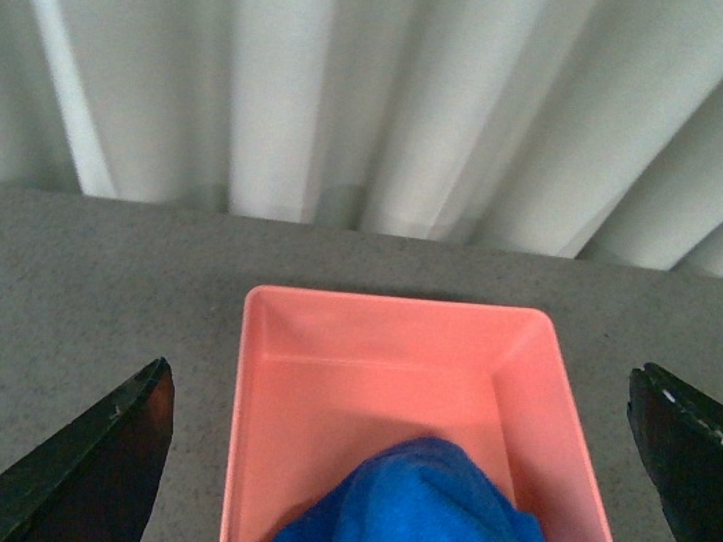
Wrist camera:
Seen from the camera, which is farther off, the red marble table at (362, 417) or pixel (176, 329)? No red marble table in view
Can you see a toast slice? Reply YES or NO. NO
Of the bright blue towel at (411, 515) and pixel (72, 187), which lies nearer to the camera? bright blue towel at (411, 515)
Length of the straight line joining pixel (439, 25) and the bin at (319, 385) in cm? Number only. 32
